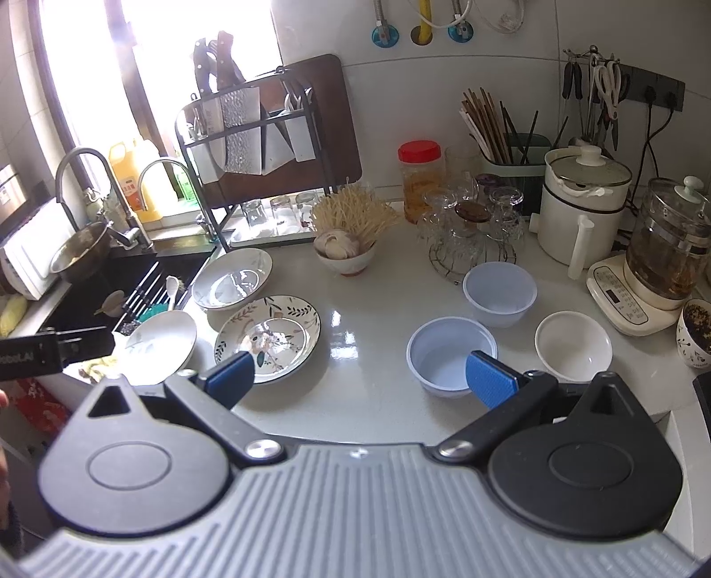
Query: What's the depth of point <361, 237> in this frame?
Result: 57.4 cm.
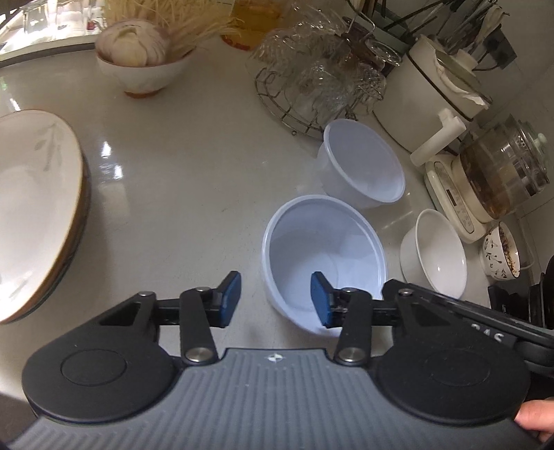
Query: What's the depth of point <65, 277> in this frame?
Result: 15.2 cm.
